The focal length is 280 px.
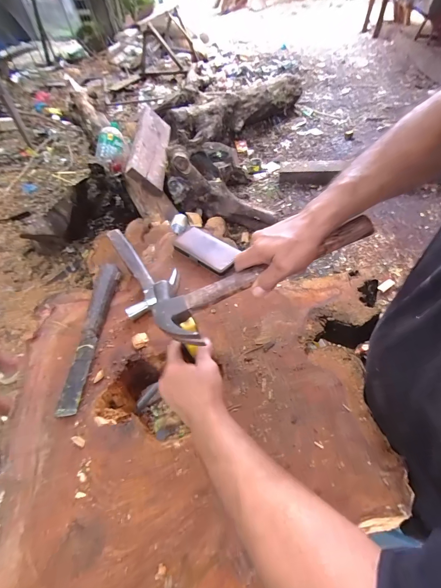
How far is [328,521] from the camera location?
0.738 feet

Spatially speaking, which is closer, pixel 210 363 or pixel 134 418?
pixel 210 363

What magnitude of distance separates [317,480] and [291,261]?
11.59 inches

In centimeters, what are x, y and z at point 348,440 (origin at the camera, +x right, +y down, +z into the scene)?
(18.4, 20.6, 39.5)

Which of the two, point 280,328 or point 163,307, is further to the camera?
point 280,328

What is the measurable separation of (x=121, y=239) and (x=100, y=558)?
0.566m

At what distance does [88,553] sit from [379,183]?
579 millimetres

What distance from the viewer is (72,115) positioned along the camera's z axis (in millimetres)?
2071

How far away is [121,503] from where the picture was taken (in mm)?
401

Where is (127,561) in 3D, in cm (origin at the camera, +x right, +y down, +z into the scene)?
(-10.8, 31.7, 36.4)

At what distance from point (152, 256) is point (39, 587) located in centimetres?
54.1

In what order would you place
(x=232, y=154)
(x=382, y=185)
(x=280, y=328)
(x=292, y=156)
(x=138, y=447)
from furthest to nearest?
(x=292, y=156)
(x=232, y=154)
(x=280, y=328)
(x=138, y=447)
(x=382, y=185)

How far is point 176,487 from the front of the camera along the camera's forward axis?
0.401 m

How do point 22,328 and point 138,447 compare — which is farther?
point 22,328

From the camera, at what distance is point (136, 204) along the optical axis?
6.512 ft

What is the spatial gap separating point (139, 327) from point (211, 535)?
347 mm

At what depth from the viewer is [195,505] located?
0.385 metres

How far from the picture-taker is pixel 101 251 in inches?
69.54

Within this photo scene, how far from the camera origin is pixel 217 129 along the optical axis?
2.476m

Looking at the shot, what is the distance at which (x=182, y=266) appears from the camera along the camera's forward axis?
0.645 metres

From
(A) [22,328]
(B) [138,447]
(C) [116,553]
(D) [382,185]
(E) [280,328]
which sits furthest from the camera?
(A) [22,328]

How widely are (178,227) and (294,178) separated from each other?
1.739 metres

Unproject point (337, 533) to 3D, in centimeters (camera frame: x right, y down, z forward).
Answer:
(8.9, 18.0, 21.5)
